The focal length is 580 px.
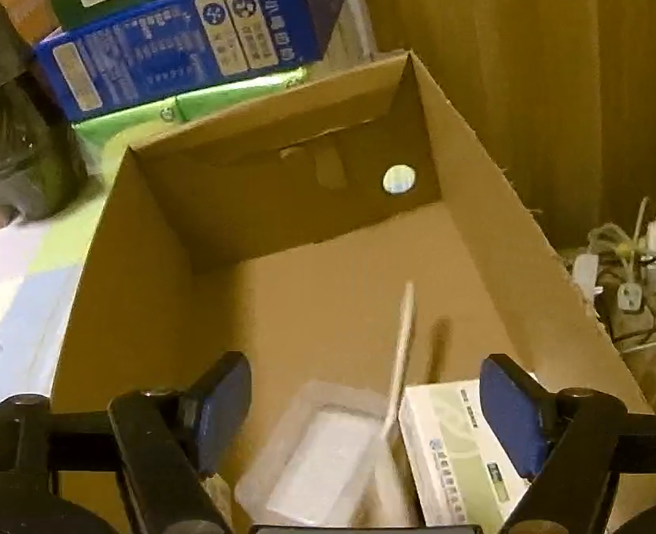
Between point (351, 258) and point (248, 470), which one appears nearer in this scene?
point (248, 470)

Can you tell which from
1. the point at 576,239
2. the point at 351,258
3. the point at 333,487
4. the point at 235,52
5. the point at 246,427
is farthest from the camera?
the point at 576,239

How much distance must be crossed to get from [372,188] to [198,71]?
0.662 feet

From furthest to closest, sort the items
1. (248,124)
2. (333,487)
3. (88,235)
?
(88,235) → (248,124) → (333,487)

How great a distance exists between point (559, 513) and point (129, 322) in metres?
0.303

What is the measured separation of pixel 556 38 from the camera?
699 millimetres

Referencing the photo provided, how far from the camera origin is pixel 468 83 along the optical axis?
737mm

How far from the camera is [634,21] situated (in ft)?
2.243

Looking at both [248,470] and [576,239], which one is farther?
[576,239]

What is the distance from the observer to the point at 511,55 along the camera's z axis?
28.10 inches

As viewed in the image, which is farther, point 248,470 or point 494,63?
point 494,63

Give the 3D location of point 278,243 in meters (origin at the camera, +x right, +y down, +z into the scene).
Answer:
(-0.039, -0.018, 0.464)

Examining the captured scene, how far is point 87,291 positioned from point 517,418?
24.8cm

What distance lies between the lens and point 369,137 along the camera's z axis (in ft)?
1.363

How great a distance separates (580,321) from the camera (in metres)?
0.196

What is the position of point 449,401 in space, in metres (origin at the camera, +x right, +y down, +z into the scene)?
(0.059, 0.067, 0.282)

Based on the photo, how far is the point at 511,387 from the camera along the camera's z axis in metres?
0.109

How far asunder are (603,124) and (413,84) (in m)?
0.537

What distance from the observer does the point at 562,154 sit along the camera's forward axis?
2.684 feet

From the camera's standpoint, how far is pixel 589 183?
0.857 m

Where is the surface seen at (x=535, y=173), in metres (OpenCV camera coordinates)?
(0.309, -0.137, 0.838)

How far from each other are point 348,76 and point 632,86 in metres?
0.581

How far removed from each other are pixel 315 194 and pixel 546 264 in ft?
0.804
